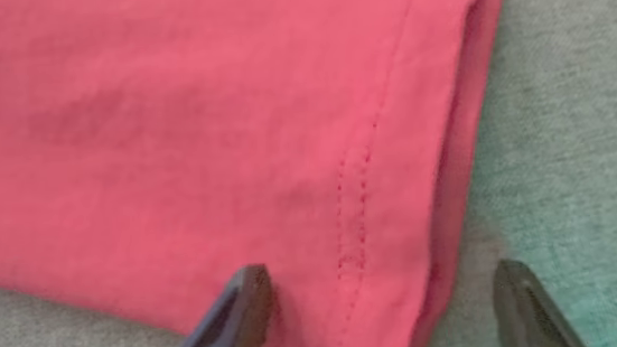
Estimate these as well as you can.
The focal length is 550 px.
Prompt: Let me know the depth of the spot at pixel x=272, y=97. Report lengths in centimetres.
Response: roughly 13 centimetres

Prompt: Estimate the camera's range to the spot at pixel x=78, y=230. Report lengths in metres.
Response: roughly 0.13 metres

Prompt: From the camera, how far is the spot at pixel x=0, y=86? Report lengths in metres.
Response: roughly 0.14 metres

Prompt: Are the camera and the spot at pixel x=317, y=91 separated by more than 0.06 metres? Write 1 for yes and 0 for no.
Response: 1

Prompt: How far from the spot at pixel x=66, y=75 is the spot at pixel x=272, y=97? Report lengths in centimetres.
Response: roughly 5 centimetres

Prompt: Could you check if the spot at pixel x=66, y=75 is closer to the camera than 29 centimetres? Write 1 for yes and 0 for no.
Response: 1

